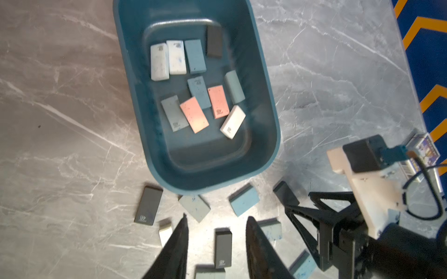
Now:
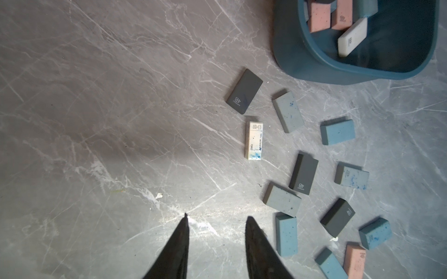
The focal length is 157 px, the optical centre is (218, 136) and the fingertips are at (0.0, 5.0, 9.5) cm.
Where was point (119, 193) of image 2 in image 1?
out of view
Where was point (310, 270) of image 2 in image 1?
out of view
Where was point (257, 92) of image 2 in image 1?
[159, 202]
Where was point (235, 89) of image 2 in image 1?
[138, 209]
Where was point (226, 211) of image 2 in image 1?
out of view
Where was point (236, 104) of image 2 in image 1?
[143, 221]
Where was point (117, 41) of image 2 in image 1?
[18, 211]
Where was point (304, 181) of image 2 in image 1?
[223, 257]
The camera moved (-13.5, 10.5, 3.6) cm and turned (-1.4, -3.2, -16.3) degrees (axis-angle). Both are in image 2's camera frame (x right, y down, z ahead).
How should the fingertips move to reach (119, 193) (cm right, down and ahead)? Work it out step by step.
Match in image 1: out of view, so can't triangulate
Depth ~ 16.9 cm
Right of the camera ~ -10.7 cm
Down from the camera ~ 5.7 cm
From the fingertips = (right, down, depth) - fingertips = (-10.7, 5.7, 16.9) - (0.0, 5.0, 9.5) = (-10.7, 0.7, 7.4) cm
Would closing now pinch that exact spot? no
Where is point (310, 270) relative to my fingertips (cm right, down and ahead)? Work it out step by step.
Match in image 1: out of view, so can't triangulate
Depth ~ 21.6 cm
Right of the camera ~ 12.7 cm
Down from the camera ~ 17.4 cm
From the fingertips = (right, down, depth) - fingertips = (12.7, 17.4, 21.6) - (0.0, 5.0, 9.5) = (12.7, 12.4, 12.1) cm
Would closing now pinch that exact spot? no
